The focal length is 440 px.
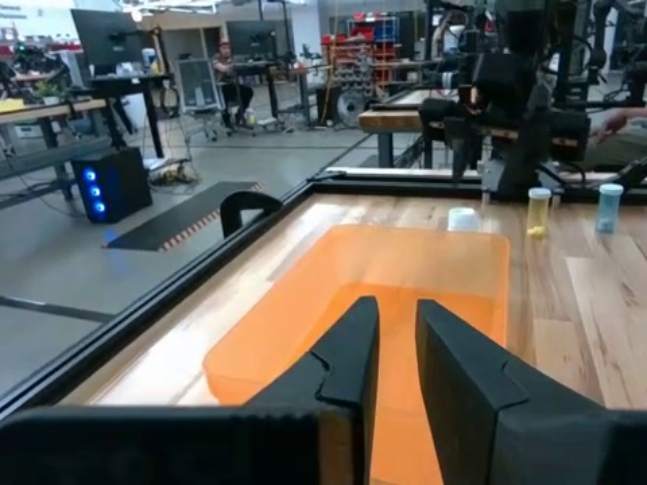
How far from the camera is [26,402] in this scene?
0.352m

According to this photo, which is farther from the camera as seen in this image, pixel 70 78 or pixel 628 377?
pixel 70 78

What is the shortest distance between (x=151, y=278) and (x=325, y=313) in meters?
2.198

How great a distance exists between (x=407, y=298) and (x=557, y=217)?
1.027 feet

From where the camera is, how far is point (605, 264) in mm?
474

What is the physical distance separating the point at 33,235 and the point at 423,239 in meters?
3.528

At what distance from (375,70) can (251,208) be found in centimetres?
416.1

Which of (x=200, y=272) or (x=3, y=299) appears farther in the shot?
(x=3, y=299)

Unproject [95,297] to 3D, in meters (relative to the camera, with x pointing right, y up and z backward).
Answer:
(-1.149, -0.277, -2.305)

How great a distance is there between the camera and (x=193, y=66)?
4.843m

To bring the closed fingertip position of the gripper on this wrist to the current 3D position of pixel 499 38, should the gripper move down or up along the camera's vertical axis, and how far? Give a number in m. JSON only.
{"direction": "up", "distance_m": 0.250}

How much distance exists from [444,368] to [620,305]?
42.1 centimetres

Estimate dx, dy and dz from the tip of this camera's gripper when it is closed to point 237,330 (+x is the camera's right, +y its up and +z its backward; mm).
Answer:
(-81, -44, -215)

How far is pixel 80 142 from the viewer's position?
342.5cm

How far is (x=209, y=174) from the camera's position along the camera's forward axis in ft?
12.583

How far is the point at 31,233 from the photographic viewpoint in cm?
328.6

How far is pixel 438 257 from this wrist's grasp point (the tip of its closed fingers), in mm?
361

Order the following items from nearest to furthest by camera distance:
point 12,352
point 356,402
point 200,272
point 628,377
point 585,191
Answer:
point 356,402 < point 628,377 < point 200,272 < point 585,191 < point 12,352

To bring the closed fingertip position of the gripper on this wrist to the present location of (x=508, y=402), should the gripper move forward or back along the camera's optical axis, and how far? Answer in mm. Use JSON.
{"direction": "back", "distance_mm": 51}

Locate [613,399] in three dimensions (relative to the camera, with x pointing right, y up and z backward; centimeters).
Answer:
(21.2, -11.4, -29.7)

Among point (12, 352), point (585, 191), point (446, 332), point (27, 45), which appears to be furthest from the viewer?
point (27, 45)

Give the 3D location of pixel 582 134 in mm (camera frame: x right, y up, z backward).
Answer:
(270, 113, -431)

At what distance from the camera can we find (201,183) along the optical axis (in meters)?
3.845

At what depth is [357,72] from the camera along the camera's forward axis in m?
4.496

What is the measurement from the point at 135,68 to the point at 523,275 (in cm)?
384.1

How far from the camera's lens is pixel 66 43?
3.843 metres
